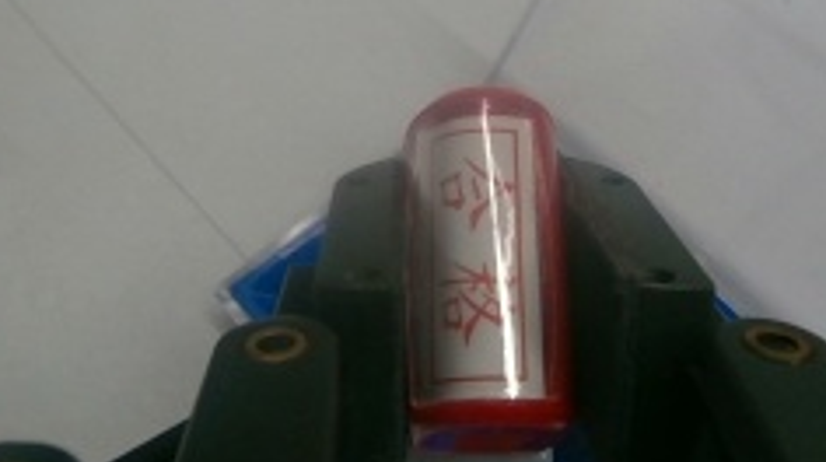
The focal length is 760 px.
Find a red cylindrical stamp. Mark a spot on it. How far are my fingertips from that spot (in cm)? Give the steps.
Where the fingertips would meet: at (471, 239), depth ≈ 11.2 cm
Red cylindrical stamp: at (488, 278), depth ≈ 9.1 cm
Forward = object depth − fingertip depth = 9.1 − 11.2 = -2.1 cm
Right of the fingertips ≈ 0.0 cm
Down from the fingertips ≈ 0.3 cm
Distance = √(forward² + right² + down²) = √((-2.1)² + 0.0² + 0.3²) = 2.1 cm
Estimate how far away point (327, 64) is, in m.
0.217
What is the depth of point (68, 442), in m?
0.165
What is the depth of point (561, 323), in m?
0.091
